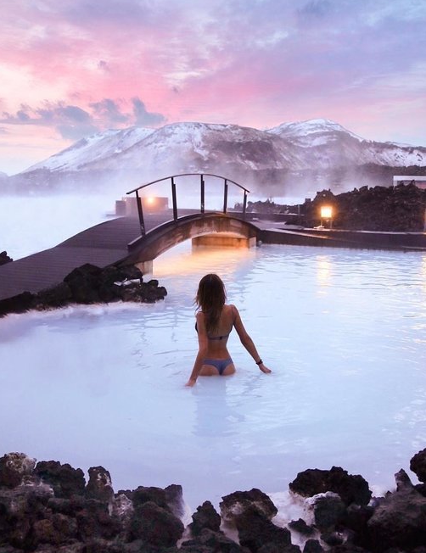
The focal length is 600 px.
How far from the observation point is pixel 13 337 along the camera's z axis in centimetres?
596

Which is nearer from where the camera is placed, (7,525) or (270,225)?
(7,525)

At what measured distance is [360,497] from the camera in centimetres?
278

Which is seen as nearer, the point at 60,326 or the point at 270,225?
the point at 60,326

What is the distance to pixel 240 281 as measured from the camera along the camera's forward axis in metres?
9.41

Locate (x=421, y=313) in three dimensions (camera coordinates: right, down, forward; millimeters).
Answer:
(2438, 429, 7061)

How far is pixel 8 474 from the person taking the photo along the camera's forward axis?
2873mm

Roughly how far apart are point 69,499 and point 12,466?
0.52 meters

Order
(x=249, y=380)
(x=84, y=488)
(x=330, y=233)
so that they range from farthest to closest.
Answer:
(x=330, y=233) > (x=249, y=380) > (x=84, y=488)

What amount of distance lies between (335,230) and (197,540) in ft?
41.0

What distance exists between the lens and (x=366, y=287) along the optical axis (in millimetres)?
8717

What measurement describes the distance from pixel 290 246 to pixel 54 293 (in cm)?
784

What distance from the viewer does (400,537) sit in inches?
89.7

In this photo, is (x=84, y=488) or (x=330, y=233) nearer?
(x=84, y=488)

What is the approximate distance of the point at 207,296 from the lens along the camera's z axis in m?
4.16

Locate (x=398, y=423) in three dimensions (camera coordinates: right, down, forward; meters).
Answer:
(1.19, 0.94, 3.91)

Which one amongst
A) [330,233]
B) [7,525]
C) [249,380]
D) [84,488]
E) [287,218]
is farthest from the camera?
[287,218]

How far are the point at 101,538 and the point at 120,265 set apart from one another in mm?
6238

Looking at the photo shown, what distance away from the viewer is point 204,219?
1098cm

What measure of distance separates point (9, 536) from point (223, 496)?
37.1 inches

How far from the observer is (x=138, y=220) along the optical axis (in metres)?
10.9

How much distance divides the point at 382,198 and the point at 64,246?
33.1ft

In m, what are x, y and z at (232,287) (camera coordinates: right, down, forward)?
(0.28, 0.17, 8.82)
